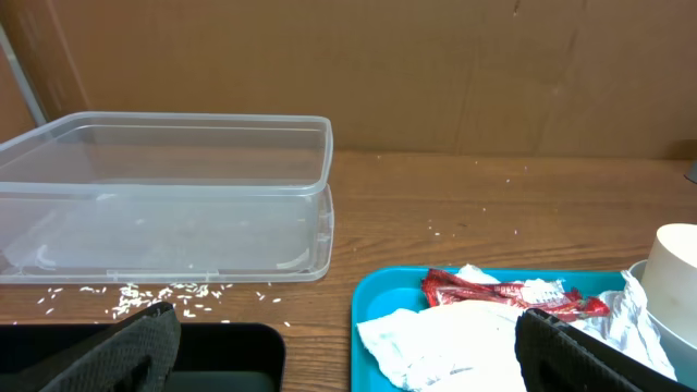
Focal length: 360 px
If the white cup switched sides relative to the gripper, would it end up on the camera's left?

yes

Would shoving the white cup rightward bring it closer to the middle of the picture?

no

